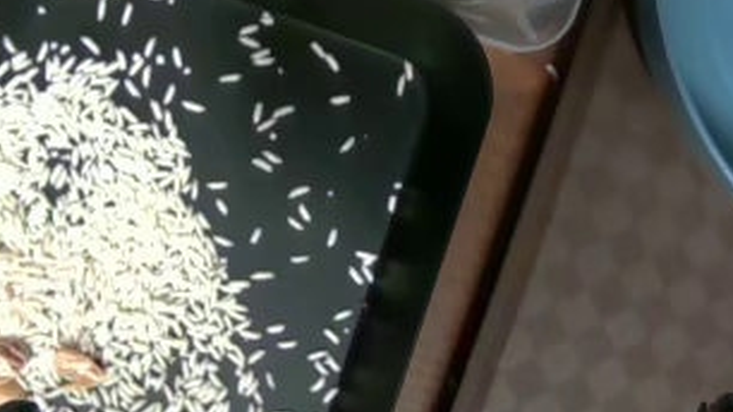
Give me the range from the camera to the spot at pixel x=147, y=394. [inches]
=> Approximately 9.6 inches.
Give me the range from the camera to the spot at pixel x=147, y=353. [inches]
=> Approximately 9.6 inches.
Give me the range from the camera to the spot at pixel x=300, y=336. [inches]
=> Approximately 9.8 inches.
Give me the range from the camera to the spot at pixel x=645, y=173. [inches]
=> Approximately 10.3 inches.
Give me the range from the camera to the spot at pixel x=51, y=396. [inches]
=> Approximately 9.5 inches.
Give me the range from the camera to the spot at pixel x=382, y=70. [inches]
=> Approximately 9.8 inches.
